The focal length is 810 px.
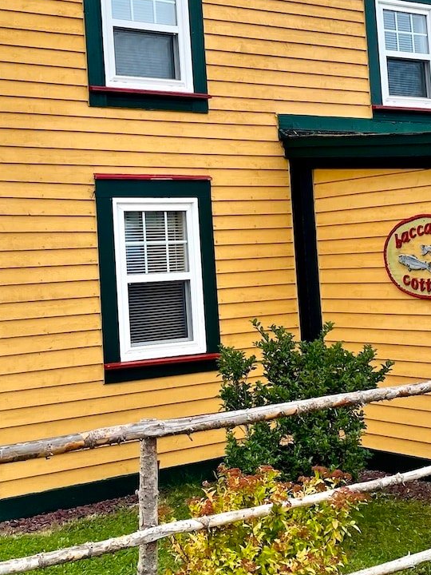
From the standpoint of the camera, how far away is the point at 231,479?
15.6ft

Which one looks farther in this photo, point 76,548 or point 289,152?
point 289,152

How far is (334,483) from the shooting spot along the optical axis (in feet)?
16.7

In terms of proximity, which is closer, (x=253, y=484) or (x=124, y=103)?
(x=253, y=484)

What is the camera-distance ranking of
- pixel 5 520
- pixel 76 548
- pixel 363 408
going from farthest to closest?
pixel 363 408, pixel 5 520, pixel 76 548

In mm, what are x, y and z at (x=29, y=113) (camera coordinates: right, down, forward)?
(-1749, -1644, 7474)

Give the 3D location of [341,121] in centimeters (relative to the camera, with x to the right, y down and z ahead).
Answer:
(151, -201, 984)

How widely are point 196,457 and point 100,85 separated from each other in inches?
154

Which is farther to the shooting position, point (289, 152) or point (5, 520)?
point (289, 152)

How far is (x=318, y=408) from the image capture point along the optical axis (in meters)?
4.97

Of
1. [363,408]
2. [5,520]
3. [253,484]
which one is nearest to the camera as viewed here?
[253,484]

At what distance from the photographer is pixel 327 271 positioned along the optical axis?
29.7ft

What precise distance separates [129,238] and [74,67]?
70.2 inches

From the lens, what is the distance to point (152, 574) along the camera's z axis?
4.18 m

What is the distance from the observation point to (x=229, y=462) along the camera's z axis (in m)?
6.93

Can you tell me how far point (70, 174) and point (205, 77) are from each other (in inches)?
78.0

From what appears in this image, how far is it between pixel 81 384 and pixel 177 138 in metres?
2.72

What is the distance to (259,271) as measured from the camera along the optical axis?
9.08m

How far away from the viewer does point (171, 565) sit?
565 cm

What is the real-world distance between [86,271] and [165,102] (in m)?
2.00

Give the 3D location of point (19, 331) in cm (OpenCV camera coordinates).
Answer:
(-178, 39, 734)

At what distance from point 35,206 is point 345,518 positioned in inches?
159

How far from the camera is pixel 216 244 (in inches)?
343
